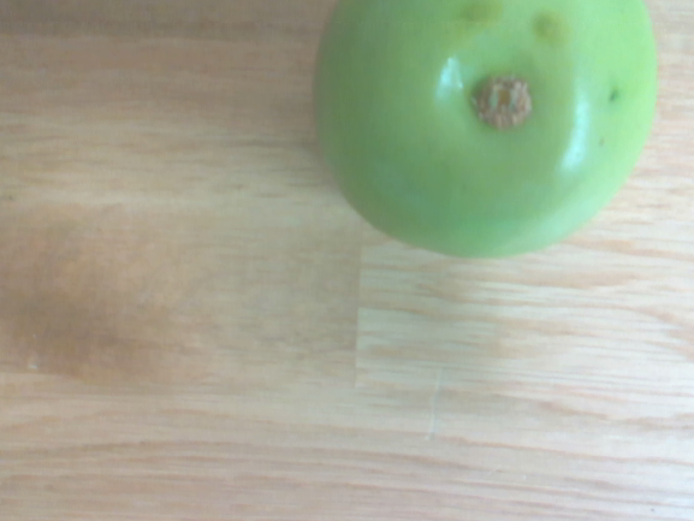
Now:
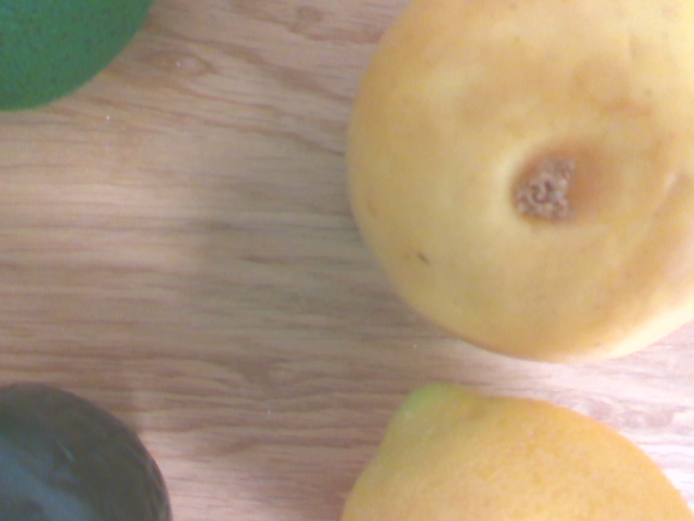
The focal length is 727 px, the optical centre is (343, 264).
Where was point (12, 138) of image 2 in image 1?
out of view
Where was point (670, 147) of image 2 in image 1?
out of view
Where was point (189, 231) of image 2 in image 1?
out of view
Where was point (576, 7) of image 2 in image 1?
out of view
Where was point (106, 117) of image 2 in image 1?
out of view
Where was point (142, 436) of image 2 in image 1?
out of view
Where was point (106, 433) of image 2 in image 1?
out of view
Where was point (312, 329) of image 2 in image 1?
out of view
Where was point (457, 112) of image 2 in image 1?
out of view
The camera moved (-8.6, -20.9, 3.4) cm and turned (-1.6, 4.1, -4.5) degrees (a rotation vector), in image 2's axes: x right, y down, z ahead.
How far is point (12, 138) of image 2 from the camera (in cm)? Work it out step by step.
Same point in image 1: out of view, so can't triangulate
Estimated depth ≈ 16.9 cm
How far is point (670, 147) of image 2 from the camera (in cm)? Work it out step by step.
Same point in image 1: out of view, so can't triangulate
Estimated depth ≈ 10.1 cm
